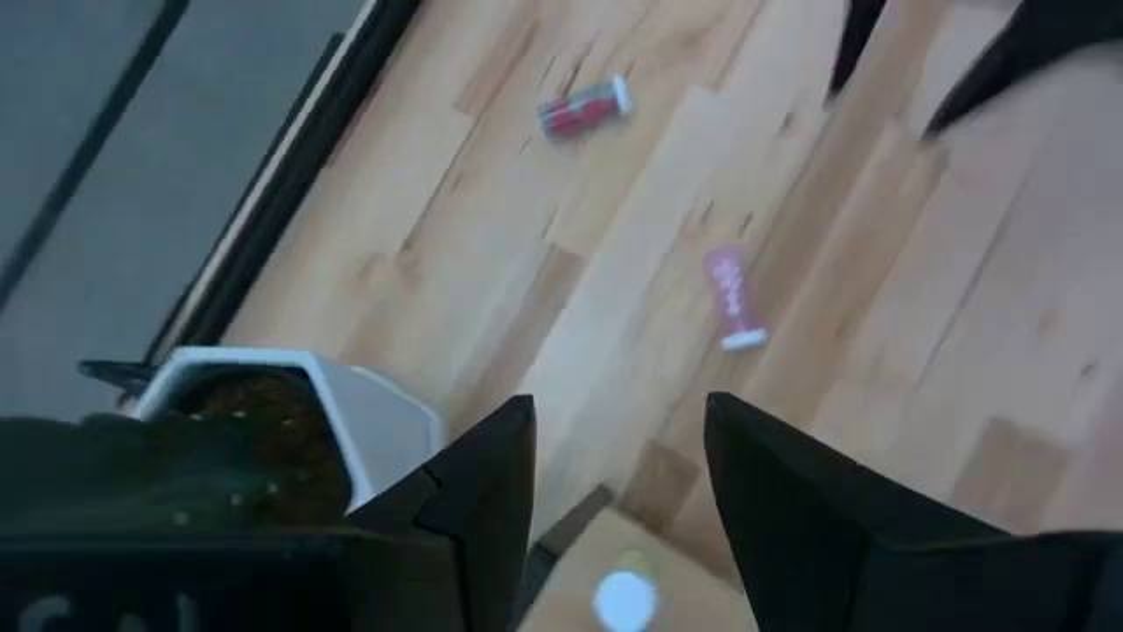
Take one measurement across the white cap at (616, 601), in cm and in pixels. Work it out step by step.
Actual span ≈ 2.9 cm
Endpoints: (593, 601), (657, 601)
Span in pixels = 657 − 593 = 64 px
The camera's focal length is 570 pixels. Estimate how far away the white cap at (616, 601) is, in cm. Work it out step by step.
Depth = focal length × actual span / span in pixels = 570 × 2.9 / 64 = 25.8 cm
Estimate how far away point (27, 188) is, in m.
1.576
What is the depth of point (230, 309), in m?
0.436
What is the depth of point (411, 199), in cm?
42.8
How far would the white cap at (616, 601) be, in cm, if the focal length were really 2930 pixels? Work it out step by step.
Depth = focal length × actual span / span in pixels = 2930 × 2.9 / 64 = 132.8 cm
